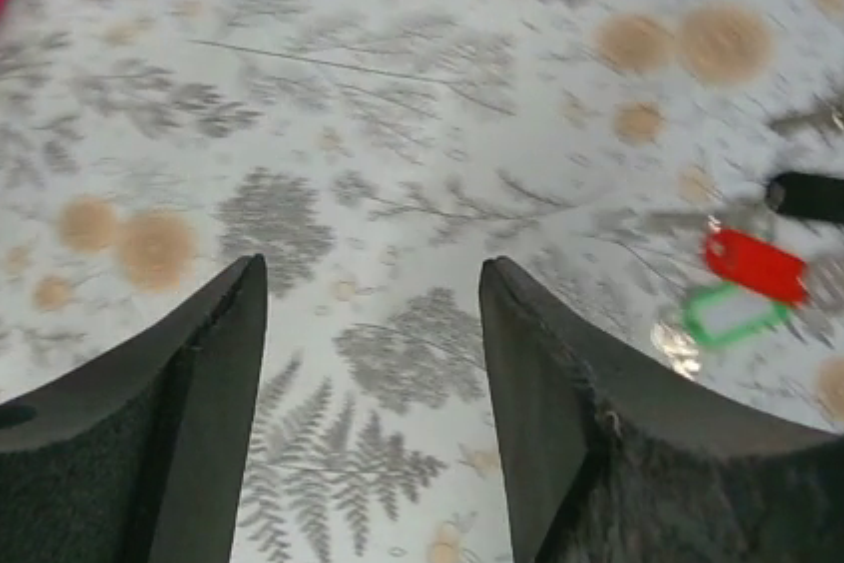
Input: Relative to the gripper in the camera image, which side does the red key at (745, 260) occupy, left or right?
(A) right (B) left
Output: (A)
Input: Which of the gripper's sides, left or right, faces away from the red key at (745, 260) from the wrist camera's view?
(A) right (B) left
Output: (B)
